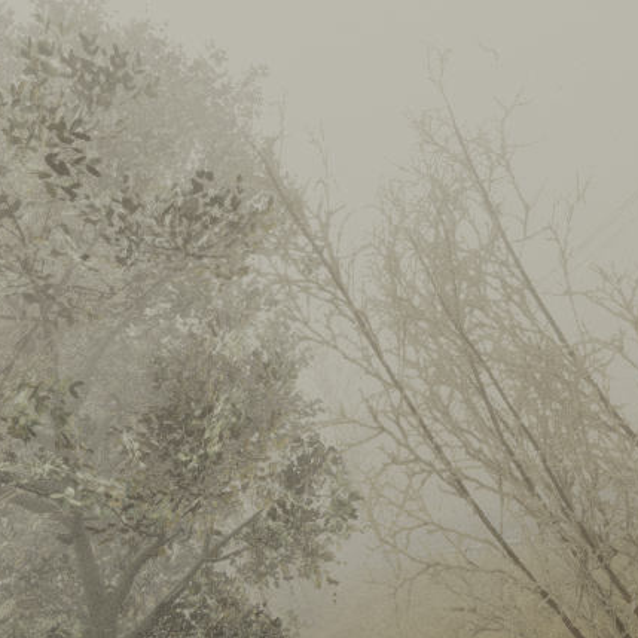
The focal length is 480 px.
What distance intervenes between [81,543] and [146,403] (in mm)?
3791

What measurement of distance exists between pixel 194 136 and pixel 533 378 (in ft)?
32.5

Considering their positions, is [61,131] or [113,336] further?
[113,336]

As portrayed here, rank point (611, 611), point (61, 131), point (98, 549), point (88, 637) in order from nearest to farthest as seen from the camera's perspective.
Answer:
point (61, 131) → point (611, 611) → point (88, 637) → point (98, 549)

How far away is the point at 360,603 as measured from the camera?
23.4 meters

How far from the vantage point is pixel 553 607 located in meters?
7.78

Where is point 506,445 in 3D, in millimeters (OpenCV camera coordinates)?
(3215, 2112, 8769)

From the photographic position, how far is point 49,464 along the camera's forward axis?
6712 millimetres

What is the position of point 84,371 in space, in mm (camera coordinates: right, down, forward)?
(-5774, 1201, 11471)

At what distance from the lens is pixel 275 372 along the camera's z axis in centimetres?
904

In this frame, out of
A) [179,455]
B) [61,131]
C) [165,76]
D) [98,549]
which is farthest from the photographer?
[98,549]

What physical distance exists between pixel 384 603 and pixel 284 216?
1858 cm

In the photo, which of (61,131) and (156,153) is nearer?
(61,131)

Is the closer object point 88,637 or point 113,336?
point 88,637

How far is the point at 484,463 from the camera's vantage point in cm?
846

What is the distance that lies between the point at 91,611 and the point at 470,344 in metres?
8.72

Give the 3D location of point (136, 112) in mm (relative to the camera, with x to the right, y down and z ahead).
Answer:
(-4211, -4790, 10234)

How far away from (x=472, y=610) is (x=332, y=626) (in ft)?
52.4

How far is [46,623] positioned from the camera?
9.62m

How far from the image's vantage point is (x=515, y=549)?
17769mm

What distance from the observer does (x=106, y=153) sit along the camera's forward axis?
29.8 feet

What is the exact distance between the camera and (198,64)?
1021cm
